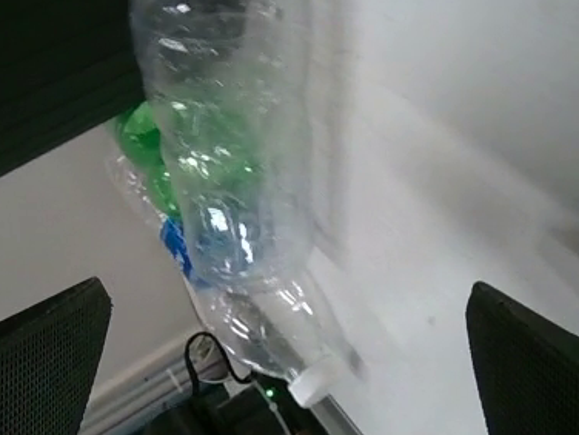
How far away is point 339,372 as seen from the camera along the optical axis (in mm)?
371

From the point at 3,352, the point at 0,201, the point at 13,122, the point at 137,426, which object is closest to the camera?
the point at 3,352

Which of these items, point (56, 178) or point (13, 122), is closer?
point (13, 122)

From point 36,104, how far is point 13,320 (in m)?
0.146

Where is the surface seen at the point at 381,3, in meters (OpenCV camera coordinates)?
(0.028, -0.064, 0.180)

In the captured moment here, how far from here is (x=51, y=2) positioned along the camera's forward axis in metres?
0.214

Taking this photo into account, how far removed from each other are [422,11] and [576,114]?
0.053 meters

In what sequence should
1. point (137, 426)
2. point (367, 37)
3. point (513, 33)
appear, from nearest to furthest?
point (513, 33) < point (367, 37) < point (137, 426)

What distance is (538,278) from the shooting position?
0.176m

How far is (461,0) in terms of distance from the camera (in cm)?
15.0

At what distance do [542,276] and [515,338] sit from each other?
2.76 inches

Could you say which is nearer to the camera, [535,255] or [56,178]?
[535,255]

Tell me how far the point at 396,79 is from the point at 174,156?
0.099 metres

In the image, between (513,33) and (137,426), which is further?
(137,426)

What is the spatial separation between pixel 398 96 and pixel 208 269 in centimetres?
14.1

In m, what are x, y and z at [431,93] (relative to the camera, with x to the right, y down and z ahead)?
(0.043, -0.037, 0.179)

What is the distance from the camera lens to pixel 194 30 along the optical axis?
0.202 metres

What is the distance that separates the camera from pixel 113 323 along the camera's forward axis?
2.958ft

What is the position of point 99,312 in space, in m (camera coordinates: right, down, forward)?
(-0.045, 0.022, 0.143)

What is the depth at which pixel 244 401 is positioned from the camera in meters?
0.594

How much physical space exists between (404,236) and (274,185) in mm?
63

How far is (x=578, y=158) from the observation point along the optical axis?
0.141m

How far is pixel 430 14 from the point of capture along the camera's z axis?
6.40 inches
